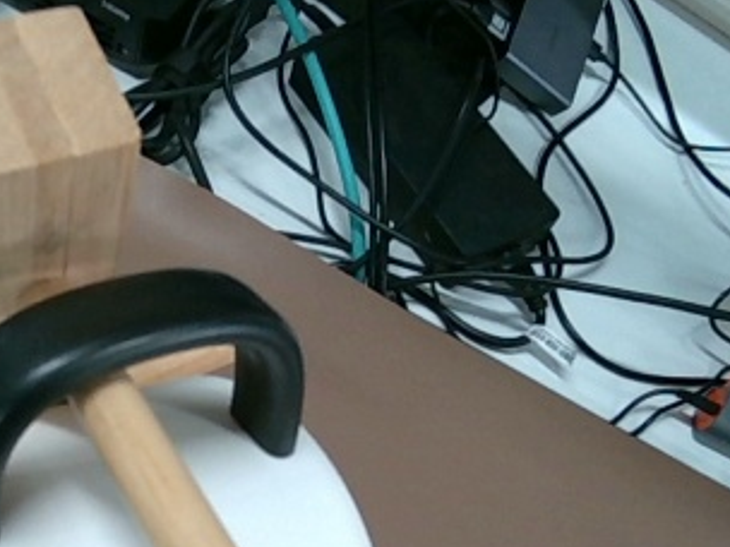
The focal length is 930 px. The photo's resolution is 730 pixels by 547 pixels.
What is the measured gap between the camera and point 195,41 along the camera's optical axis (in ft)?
1.92

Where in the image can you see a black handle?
[116, 322]

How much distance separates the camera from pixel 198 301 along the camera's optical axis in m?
0.13

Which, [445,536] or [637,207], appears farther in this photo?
[637,207]

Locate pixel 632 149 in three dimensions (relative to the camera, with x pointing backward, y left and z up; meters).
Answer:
(-0.710, -0.187, 0.085)

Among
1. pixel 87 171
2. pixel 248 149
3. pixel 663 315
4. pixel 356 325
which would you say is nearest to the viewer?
pixel 87 171

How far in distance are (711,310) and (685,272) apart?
9.4 cm

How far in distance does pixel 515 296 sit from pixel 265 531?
45.5 centimetres

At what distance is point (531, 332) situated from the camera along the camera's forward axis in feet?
1.93

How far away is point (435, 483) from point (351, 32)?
28.8 cm

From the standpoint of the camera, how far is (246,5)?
598 millimetres

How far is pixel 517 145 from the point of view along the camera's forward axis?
2.211 feet

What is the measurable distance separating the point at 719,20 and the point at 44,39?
0.76 meters

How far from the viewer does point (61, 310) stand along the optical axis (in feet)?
0.41

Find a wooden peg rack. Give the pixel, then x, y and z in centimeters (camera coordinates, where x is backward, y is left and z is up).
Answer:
[25,152], at (-11.9, 4.4, 1.6)

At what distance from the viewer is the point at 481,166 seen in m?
0.60

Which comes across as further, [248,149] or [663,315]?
[663,315]

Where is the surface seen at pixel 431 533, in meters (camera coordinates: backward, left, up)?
(-0.486, -0.035, -0.137)

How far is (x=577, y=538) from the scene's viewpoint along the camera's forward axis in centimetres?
51.5
